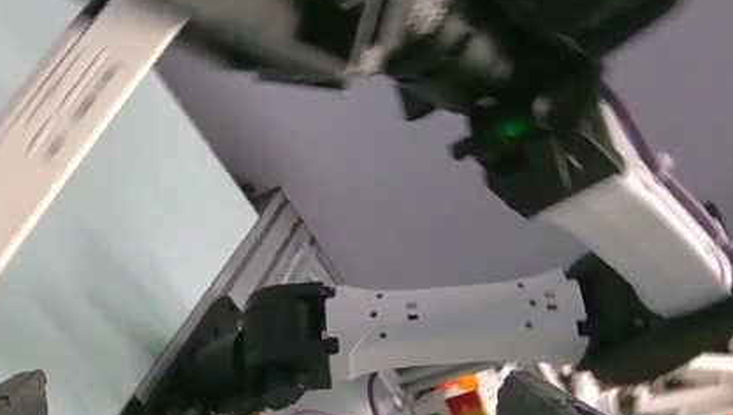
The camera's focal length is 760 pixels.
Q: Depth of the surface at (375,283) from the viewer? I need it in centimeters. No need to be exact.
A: 95
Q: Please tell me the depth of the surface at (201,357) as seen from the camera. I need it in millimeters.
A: 624
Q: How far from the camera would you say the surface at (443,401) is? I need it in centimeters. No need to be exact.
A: 95
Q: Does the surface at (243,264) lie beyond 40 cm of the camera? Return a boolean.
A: true
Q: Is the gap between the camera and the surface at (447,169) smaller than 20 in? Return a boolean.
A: false
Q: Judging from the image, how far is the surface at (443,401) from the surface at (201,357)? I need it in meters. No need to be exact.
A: 0.42
